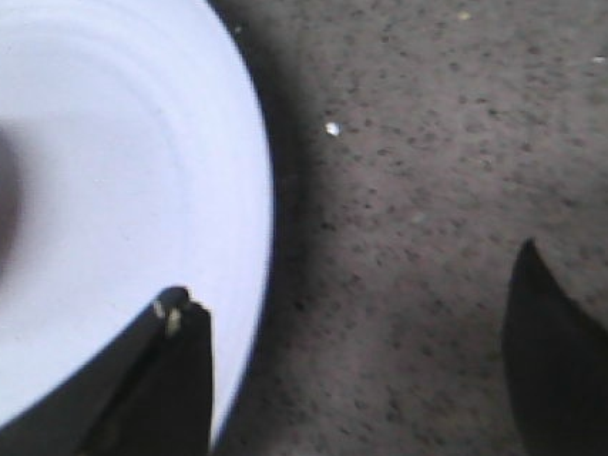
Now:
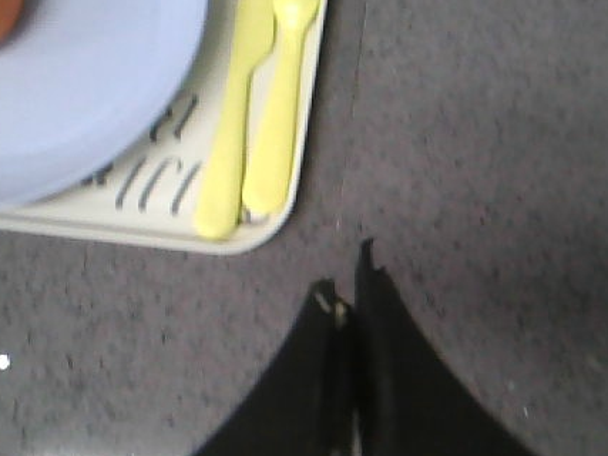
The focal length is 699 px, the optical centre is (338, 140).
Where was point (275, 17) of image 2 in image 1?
out of view
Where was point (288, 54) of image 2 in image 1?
out of view
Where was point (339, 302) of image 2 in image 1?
on the gripper
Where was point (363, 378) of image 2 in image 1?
on the gripper
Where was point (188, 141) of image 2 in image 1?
out of view
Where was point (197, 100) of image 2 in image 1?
out of view
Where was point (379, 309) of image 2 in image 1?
on the gripper
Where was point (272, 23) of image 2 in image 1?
out of view
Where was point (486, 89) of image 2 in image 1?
out of view
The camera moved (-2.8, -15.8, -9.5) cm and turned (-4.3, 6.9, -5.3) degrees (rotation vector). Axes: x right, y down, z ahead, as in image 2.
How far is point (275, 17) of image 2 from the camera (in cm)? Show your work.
Same point in image 1: out of view, so can't triangulate
Depth ≈ 37.6 cm
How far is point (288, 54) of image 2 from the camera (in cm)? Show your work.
Same point in image 1: out of view, so can't triangulate
Depth ≈ 36.7 cm
